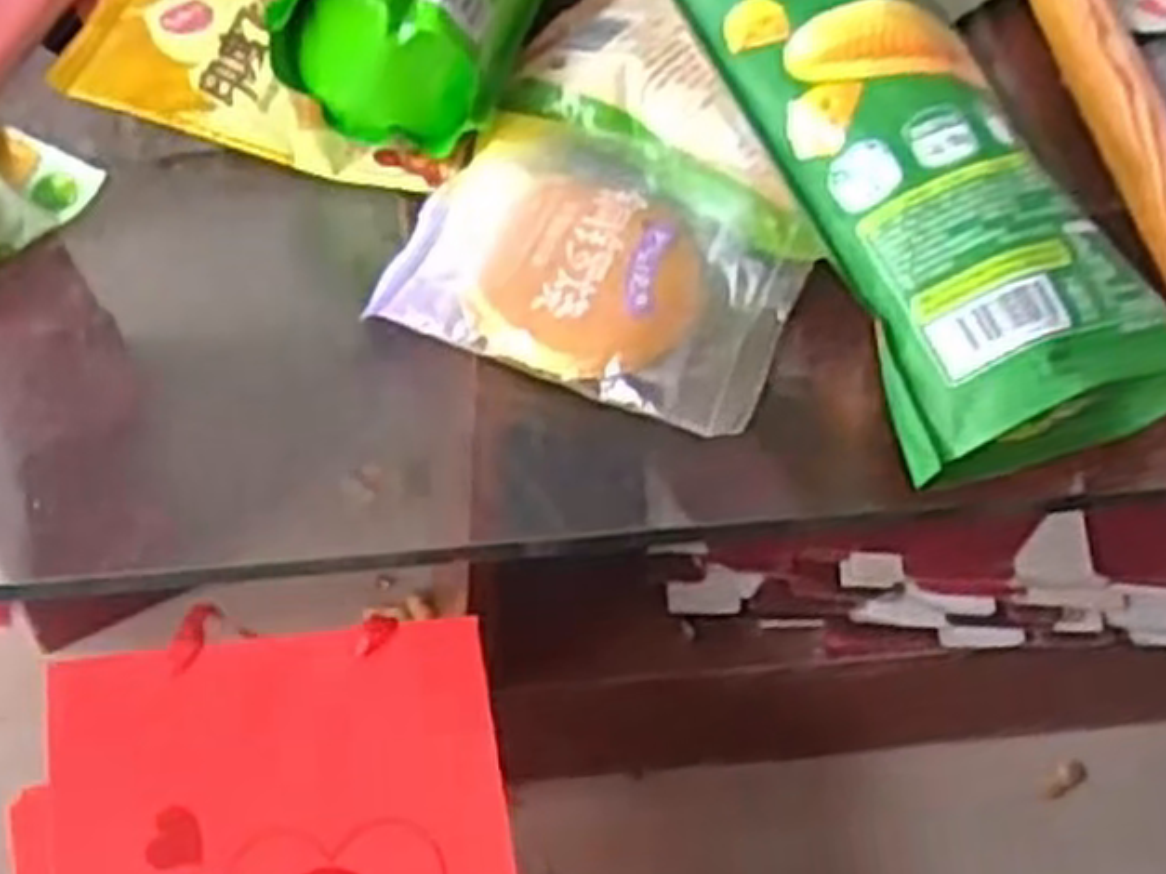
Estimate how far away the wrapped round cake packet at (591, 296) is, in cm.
46.7
